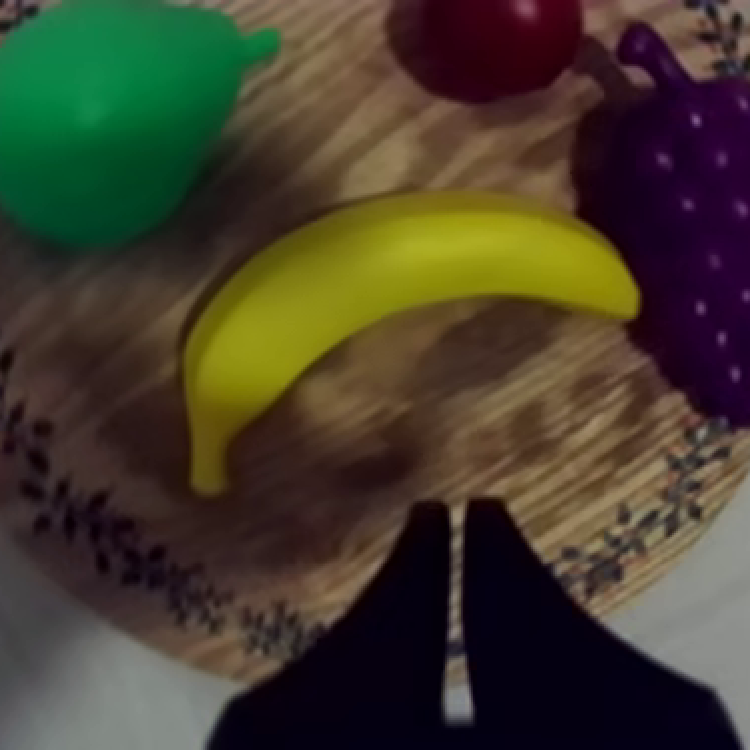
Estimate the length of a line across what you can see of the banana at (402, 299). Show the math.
Actual size: about 12.9 cm
Opposite edges: (187, 391), (581, 223)
Size in pixels = sqrt((581 - 187)^2 + (391 - 223)^2) = 428 px
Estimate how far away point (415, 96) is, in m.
0.247
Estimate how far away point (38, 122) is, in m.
0.164
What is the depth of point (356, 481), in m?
0.260
